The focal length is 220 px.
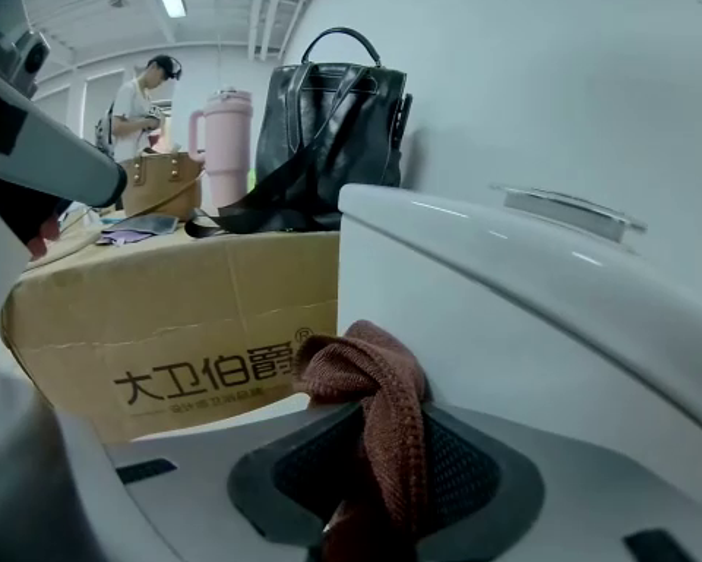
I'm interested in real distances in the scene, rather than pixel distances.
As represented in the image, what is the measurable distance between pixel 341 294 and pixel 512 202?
18.3cm

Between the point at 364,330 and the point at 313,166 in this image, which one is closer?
the point at 364,330

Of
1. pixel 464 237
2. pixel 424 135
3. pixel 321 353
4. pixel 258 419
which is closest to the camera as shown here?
pixel 464 237

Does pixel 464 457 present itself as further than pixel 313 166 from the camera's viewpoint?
No

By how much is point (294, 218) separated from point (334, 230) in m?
0.065

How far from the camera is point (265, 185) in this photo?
32.7cm

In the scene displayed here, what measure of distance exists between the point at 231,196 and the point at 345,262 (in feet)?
1.124

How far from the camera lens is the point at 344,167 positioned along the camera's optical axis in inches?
13.19

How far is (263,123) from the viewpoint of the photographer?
35.0 centimetres

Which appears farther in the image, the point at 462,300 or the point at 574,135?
the point at 574,135

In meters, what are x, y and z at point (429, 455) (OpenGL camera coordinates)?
(0.029, -0.071, -0.071)

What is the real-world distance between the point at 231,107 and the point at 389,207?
42.2 cm

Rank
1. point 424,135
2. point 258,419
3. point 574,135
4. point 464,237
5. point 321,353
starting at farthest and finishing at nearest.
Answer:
1. point 424,135
2. point 258,419
3. point 574,135
4. point 321,353
5. point 464,237

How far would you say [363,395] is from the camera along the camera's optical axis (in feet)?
0.324

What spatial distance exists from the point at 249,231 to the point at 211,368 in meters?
0.244

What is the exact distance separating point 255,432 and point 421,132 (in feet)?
1.631

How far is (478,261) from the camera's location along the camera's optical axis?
7.5 cm

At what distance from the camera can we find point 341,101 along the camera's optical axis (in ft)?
0.921

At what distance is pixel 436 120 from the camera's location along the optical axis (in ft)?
1.107

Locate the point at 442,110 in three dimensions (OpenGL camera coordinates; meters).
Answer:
(0.153, 0.313, -0.320)

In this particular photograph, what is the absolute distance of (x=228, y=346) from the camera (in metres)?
0.347

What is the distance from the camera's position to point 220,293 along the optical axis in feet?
1.007

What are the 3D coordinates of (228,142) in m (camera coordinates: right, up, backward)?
(-0.239, 0.259, -0.366)
